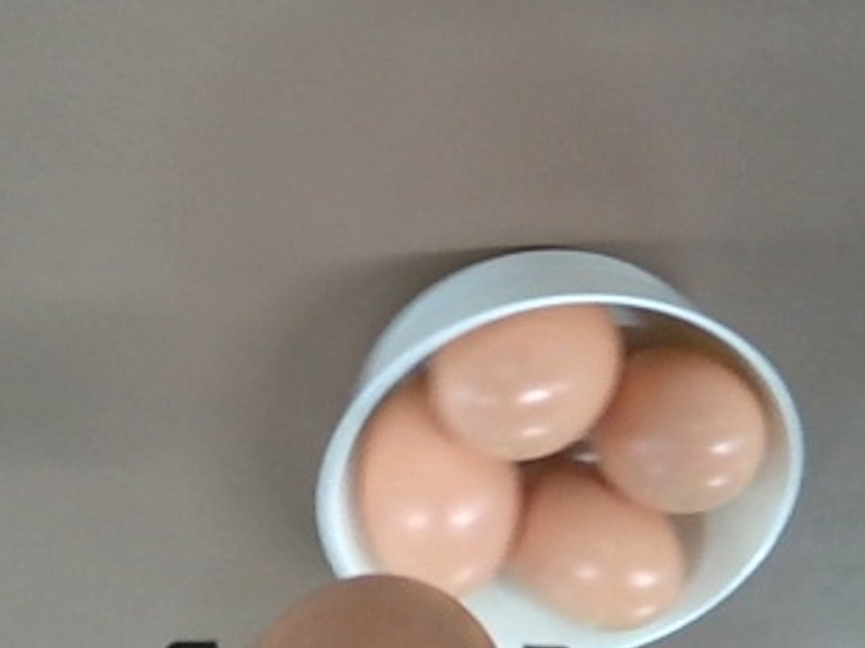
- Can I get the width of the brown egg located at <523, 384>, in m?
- I'd say 0.046 metres.
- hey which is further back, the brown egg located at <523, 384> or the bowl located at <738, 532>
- Looks like the bowl.
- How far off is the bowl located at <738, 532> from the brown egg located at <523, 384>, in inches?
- It comes to 3.2 inches.
